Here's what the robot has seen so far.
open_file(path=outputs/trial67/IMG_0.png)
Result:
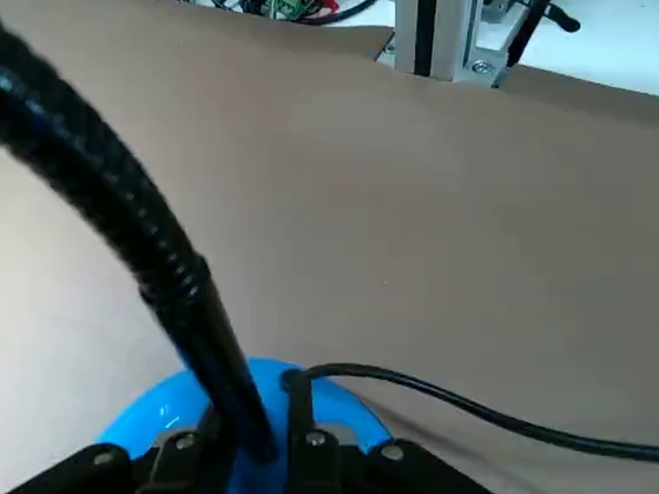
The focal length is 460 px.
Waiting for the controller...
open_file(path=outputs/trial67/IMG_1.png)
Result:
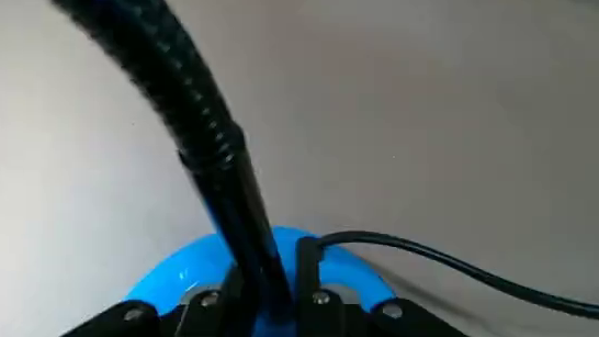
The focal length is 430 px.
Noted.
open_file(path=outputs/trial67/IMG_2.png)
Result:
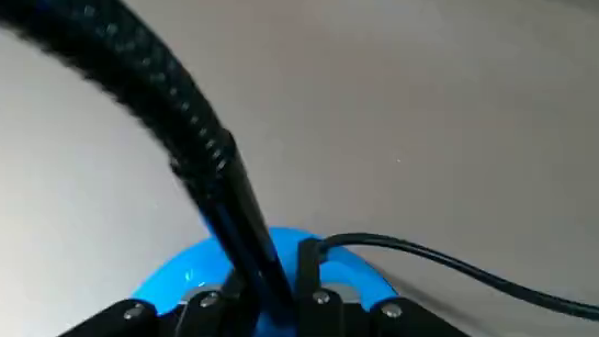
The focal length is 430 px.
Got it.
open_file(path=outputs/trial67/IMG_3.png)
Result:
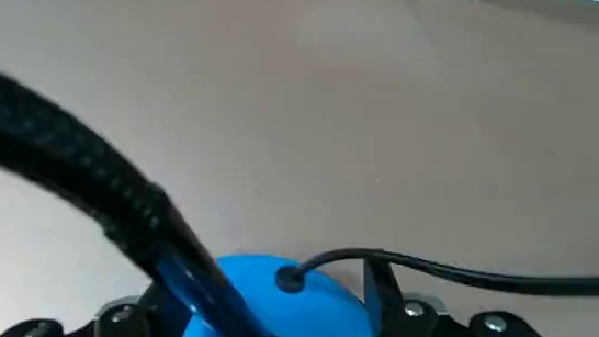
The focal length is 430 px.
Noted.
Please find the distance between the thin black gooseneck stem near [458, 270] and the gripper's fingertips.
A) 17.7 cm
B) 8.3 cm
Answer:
B) 8.3 cm
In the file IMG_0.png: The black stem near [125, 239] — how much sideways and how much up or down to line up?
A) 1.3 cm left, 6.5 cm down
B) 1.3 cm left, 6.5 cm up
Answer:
B) 1.3 cm left, 6.5 cm up
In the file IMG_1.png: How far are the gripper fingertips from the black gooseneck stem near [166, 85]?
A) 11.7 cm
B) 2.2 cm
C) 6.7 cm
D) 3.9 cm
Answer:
A) 11.7 cm
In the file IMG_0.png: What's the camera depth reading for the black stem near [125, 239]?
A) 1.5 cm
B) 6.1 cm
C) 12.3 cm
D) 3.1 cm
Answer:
B) 6.1 cm
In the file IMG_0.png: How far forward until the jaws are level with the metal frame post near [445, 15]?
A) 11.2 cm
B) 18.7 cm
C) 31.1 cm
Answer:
A) 11.2 cm
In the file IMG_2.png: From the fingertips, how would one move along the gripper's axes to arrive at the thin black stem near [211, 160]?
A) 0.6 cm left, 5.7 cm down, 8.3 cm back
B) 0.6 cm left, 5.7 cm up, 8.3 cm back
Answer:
B) 0.6 cm left, 5.7 cm up, 8.3 cm back
